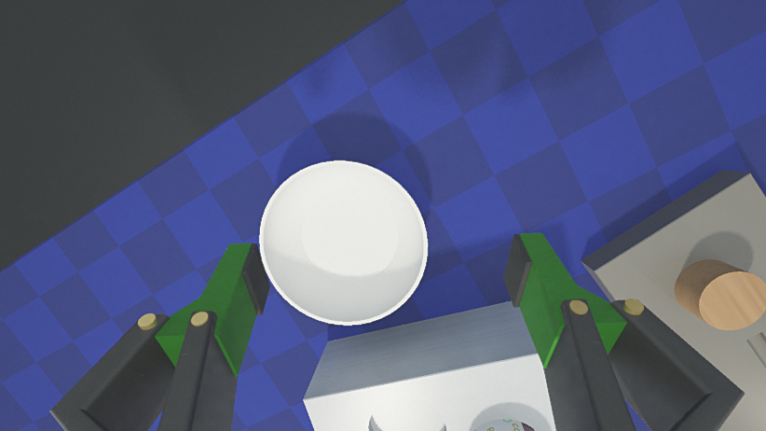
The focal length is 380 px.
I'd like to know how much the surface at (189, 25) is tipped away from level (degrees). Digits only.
0
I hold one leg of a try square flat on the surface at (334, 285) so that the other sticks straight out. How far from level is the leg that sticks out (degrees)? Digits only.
52
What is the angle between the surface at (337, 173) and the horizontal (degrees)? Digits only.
51
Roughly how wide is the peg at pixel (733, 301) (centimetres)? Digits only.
3.1
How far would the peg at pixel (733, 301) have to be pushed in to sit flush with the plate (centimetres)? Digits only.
1.9
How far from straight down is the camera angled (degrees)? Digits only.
13
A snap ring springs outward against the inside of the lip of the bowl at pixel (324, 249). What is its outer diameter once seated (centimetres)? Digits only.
8.9
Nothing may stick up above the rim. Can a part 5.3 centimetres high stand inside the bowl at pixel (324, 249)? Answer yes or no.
no
